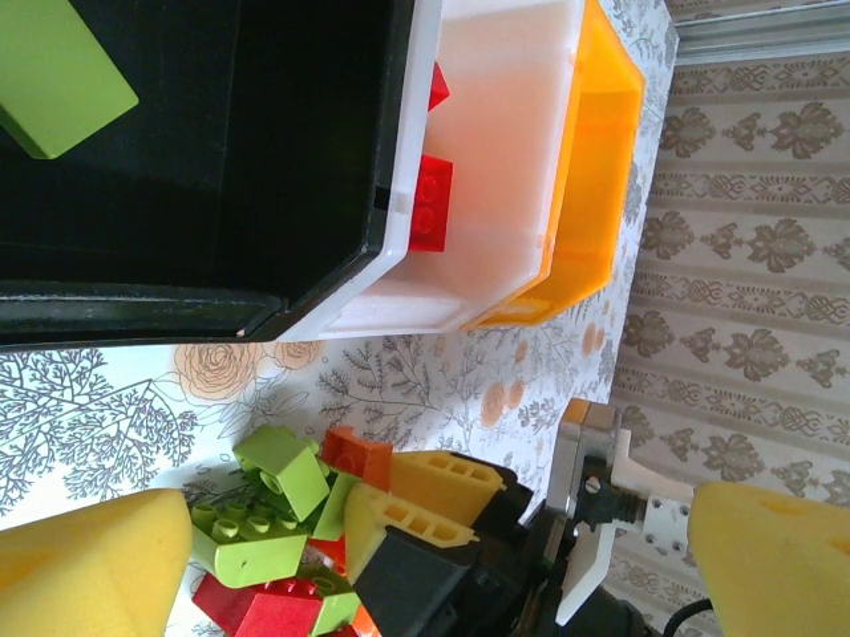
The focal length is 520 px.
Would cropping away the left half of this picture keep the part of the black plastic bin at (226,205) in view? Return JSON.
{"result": "no"}
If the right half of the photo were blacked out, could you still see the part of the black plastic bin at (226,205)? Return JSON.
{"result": "yes"}
